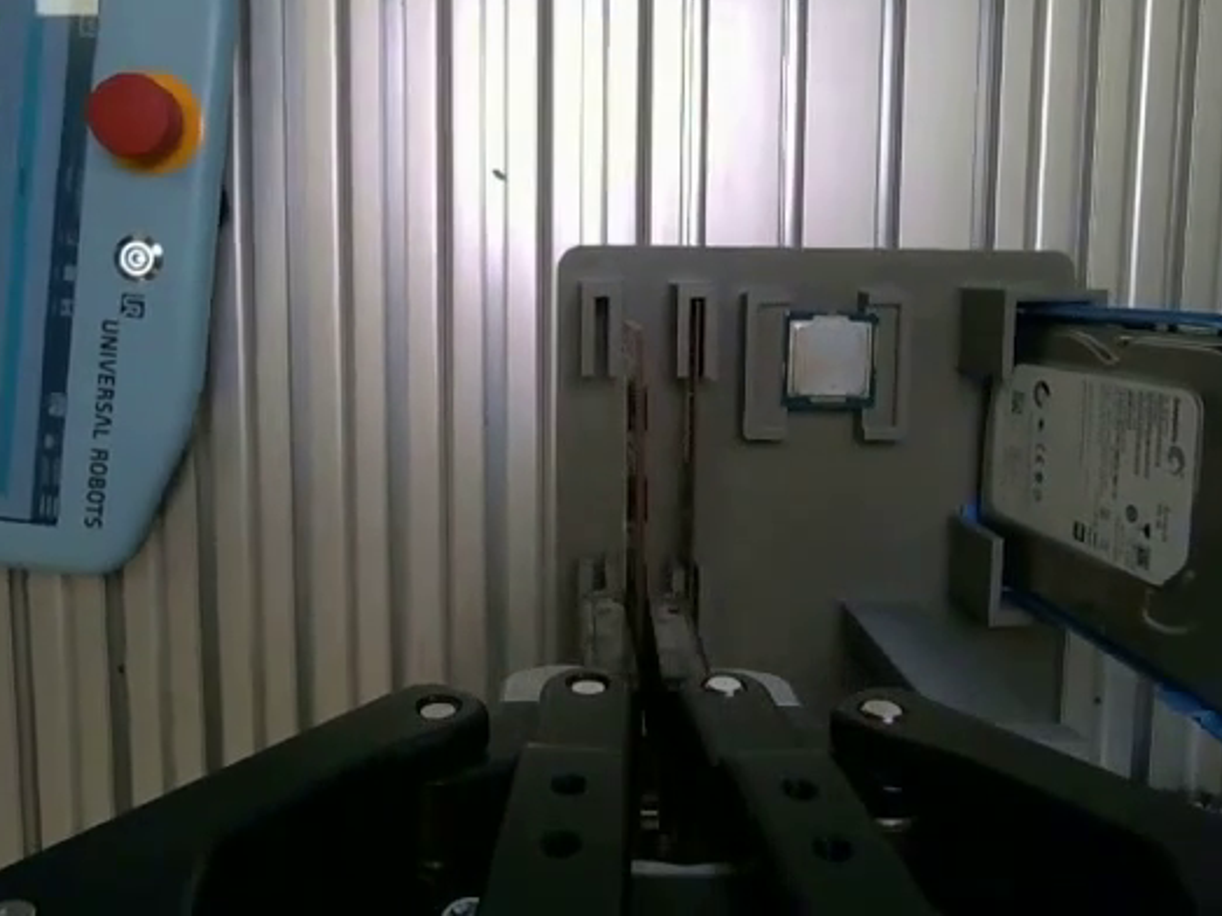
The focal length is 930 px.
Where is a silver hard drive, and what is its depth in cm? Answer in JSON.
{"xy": [1127, 498], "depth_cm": 27.5}
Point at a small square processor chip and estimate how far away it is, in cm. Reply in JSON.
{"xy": [832, 361], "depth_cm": 35.4}
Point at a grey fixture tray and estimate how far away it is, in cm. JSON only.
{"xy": [753, 543], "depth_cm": 37.1}
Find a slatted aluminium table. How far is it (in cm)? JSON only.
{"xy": [426, 260], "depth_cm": 36.9}
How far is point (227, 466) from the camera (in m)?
0.376
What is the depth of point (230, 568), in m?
0.380
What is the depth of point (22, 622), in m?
0.387
